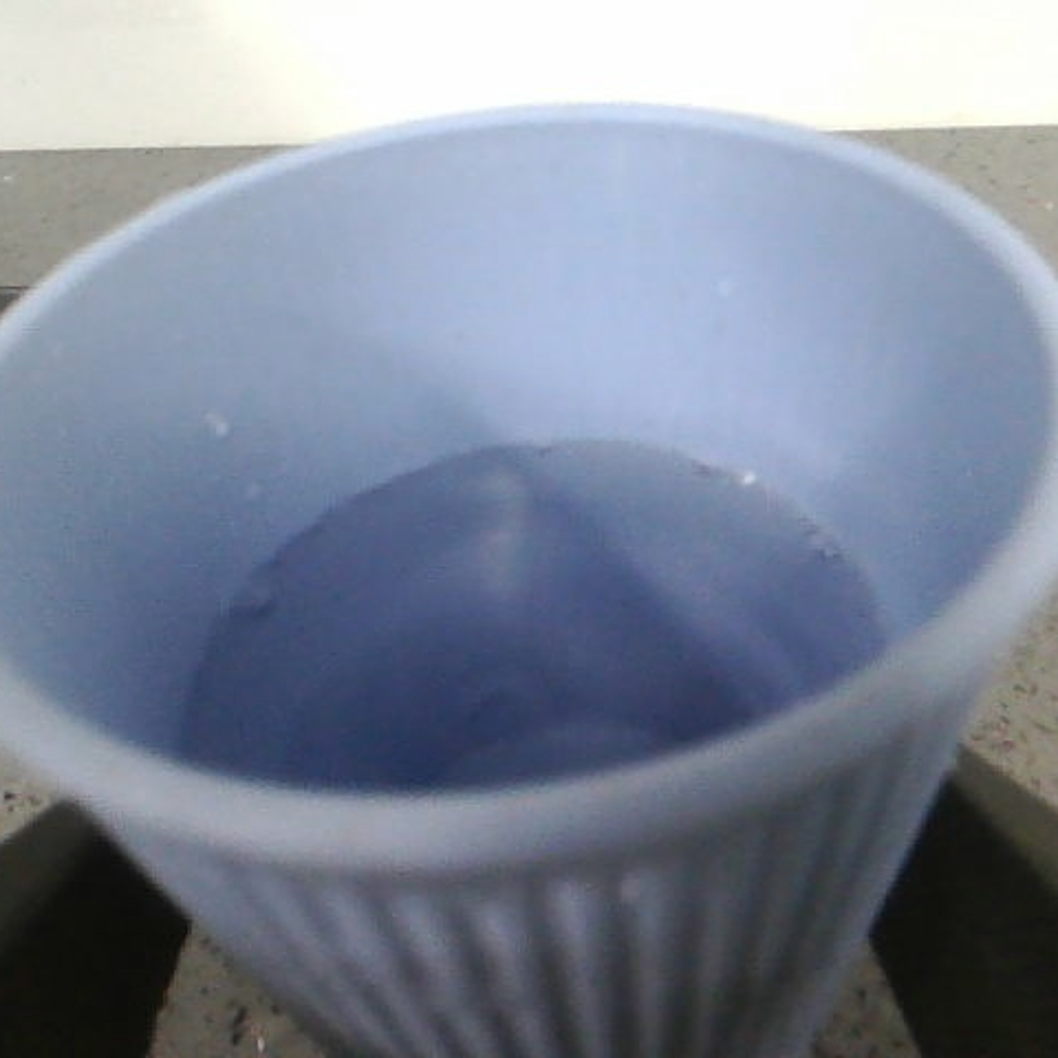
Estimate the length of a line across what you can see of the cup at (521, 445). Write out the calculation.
Real size ~ 8.5 cm
Edge pixels: (243, 962), (700, 114)
Size in the image = sqrt((700 - 243)**2 + (962 - 114)**2) = 963 px
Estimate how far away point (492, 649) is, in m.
0.133
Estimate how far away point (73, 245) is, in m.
0.336
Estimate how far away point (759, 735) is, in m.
0.060
